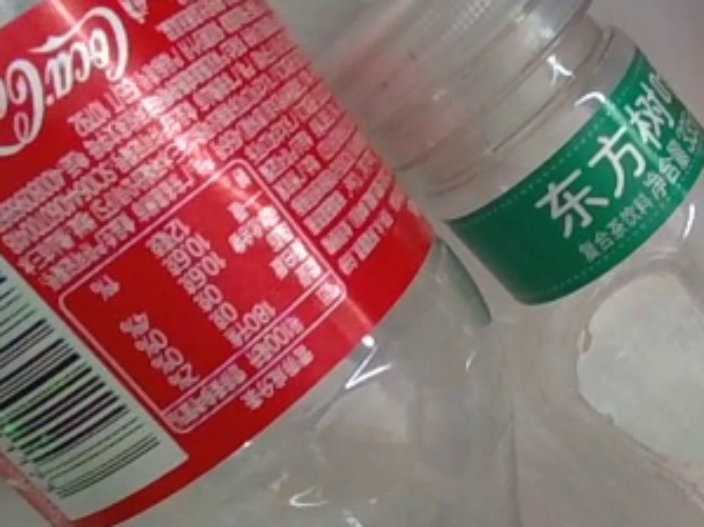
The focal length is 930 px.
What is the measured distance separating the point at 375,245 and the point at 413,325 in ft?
0.03

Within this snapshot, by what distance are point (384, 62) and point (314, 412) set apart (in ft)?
0.17

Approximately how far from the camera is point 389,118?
0.422 feet

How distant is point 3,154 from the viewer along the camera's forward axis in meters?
0.09

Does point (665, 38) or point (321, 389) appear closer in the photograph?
point (321, 389)

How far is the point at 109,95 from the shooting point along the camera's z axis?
0.304 ft

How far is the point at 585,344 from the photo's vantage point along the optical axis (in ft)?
0.44

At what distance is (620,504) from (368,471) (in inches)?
3.76

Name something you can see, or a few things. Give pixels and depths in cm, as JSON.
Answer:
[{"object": "red-capped bottle", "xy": [201, 274], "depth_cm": 9.5}]

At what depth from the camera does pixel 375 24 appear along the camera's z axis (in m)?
0.12

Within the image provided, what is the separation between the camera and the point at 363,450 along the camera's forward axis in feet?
0.35

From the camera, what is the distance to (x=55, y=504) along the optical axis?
0.347 ft

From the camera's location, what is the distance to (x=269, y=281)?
97mm

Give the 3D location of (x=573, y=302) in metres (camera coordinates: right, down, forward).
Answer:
(0.033, 0.006, 0.134)

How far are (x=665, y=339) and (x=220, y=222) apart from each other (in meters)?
0.07

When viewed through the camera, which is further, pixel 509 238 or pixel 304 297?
pixel 509 238

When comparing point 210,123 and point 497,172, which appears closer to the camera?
point 210,123

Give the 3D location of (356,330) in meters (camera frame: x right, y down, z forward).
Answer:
(0.001, 0.007, 0.101)
